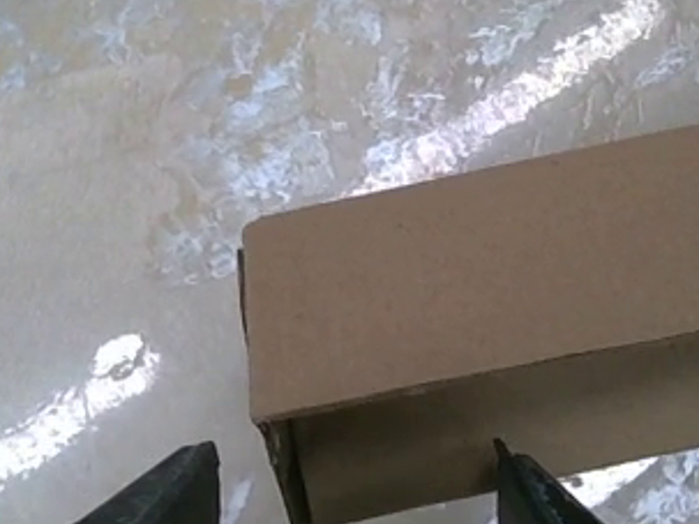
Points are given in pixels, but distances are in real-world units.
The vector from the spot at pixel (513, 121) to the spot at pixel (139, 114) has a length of 10.3 centimetres.
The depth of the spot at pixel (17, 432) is 24.8 centimetres.
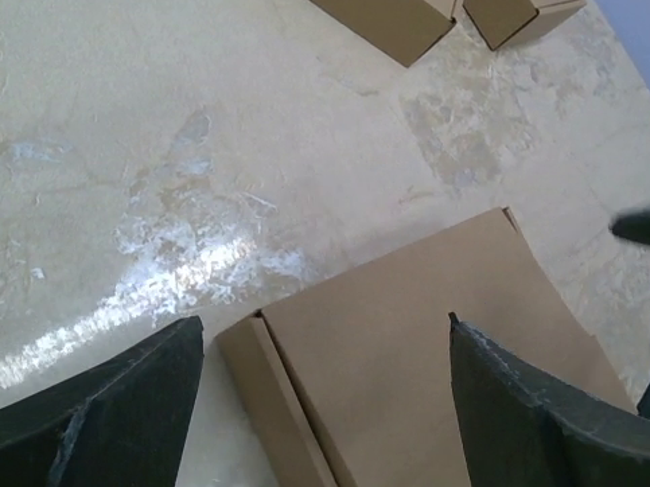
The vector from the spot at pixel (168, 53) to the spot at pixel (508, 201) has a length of 26.1 centimetres.
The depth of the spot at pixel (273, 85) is 32.4 centimetres.
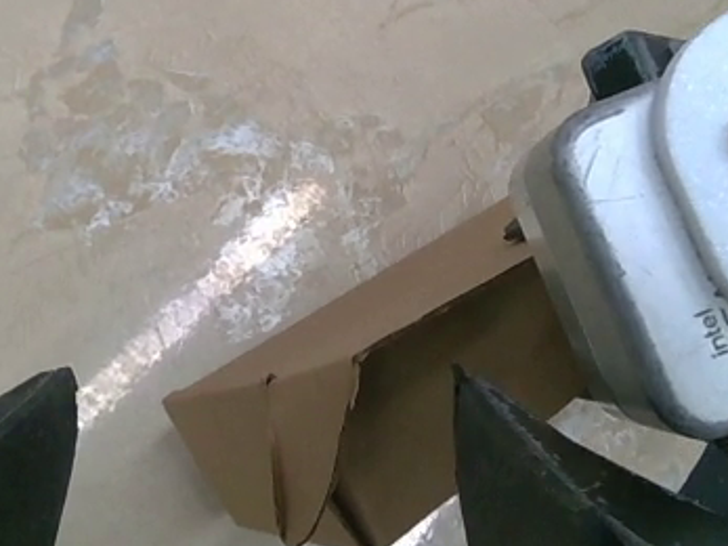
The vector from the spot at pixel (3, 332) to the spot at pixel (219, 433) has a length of 10.9 centimetres.
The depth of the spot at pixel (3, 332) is 29.7 centimetres.
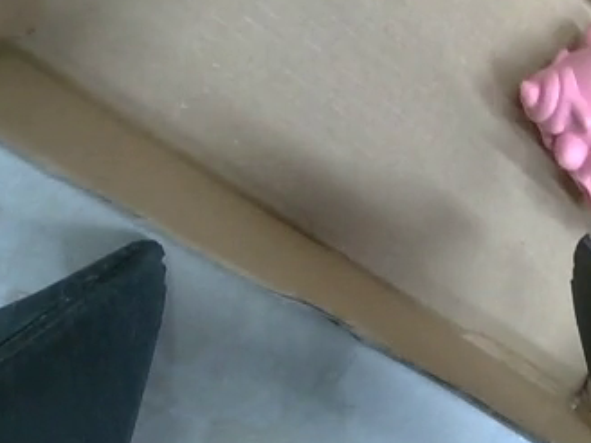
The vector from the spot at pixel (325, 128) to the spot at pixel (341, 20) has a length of 2.4 centimetres.
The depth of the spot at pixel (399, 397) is 18.5 centimetres.
